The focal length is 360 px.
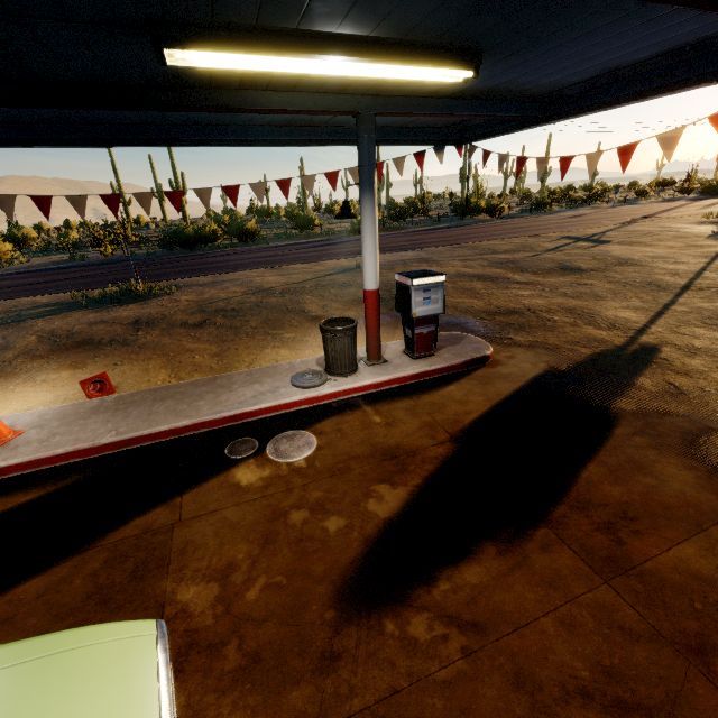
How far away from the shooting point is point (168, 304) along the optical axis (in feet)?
37.0

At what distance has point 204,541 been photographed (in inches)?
139

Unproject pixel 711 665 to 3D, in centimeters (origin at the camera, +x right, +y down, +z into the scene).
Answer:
(239, 208, 243)

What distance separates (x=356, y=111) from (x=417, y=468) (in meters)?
4.87

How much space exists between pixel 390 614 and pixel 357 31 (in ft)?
15.9

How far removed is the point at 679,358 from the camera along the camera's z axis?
6.57 metres

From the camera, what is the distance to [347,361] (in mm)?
6082

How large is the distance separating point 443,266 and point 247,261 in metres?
9.27

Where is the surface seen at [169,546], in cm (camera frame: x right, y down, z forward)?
(-184, 183, 349)

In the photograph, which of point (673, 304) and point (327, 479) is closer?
point (327, 479)

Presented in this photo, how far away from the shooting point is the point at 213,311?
1041 centimetres

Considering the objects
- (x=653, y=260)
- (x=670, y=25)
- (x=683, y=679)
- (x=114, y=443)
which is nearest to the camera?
(x=683, y=679)

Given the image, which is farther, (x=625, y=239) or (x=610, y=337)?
(x=625, y=239)

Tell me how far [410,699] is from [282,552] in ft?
5.02

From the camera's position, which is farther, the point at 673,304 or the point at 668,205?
the point at 668,205

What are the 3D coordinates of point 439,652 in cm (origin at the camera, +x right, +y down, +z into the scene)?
(58, 211, 258)

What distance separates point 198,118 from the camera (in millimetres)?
5797

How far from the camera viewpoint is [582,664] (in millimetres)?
2482

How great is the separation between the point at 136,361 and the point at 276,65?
651 centimetres

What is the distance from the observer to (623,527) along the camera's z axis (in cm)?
346

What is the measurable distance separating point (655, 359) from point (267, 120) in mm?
8174

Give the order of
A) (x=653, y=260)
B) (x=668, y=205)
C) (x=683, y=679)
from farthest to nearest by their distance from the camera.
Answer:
(x=668, y=205)
(x=653, y=260)
(x=683, y=679)

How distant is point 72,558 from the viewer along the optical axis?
3428mm
